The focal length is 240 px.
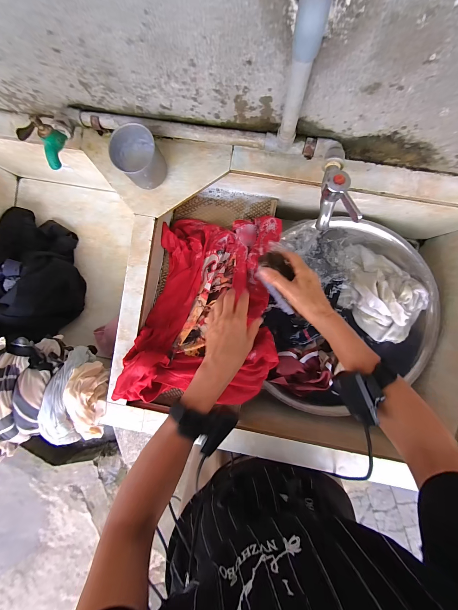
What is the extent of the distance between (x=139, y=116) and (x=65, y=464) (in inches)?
69.40

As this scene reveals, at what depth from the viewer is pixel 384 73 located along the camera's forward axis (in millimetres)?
247

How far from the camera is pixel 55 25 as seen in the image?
0.863 ft

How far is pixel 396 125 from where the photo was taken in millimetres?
314

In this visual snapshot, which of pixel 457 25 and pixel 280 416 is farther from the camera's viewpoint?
pixel 280 416

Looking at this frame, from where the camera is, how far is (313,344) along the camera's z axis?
1.707 ft

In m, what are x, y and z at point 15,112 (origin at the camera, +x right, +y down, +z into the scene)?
(-0.394, -0.354, 0.444)

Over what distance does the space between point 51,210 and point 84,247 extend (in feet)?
0.489

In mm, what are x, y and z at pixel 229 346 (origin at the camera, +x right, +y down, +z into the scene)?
(1, 62, 361)

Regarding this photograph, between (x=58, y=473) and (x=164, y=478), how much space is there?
1555 millimetres

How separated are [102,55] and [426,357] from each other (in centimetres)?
73.2

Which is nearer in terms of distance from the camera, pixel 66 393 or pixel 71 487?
pixel 66 393

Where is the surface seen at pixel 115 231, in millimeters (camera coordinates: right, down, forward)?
(-310, -199, 656)

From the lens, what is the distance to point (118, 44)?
26.9 centimetres

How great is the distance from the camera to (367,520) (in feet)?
4.065

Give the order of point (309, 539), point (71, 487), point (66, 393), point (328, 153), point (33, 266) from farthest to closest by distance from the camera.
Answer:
point (71, 487) → point (33, 266) → point (66, 393) → point (328, 153) → point (309, 539)

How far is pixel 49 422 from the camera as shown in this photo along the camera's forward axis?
421 millimetres

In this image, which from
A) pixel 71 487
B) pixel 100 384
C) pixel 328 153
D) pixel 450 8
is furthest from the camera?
pixel 71 487

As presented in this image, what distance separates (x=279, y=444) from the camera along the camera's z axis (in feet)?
1.461

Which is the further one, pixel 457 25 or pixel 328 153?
pixel 328 153

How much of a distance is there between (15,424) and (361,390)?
553 mm

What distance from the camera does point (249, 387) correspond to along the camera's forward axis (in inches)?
18.48

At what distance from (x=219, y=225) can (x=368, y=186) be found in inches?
10.70
